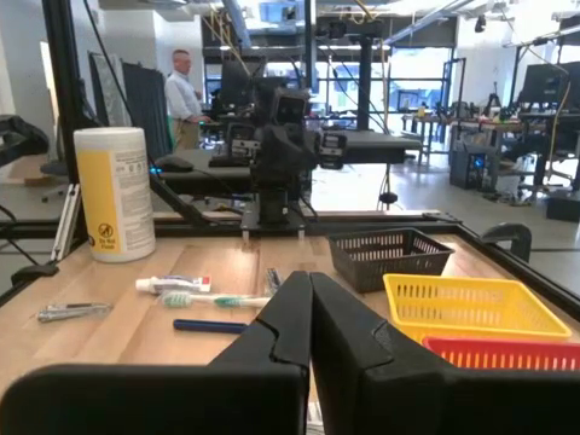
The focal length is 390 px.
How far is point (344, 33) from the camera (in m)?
1.327
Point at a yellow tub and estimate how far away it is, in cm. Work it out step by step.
Location: (116, 193)
Opposite edges: (108, 127), (123, 262)
Size in the image = √((123 − 108)² + (262 − 127)²) = 136 px
Physical size ≈ 21.3 cm
Depth = focal length × physical size / size in the image = 390 × 21.3 / 136 = 61.1 cm
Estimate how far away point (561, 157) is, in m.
3.992
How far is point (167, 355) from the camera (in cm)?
40.4
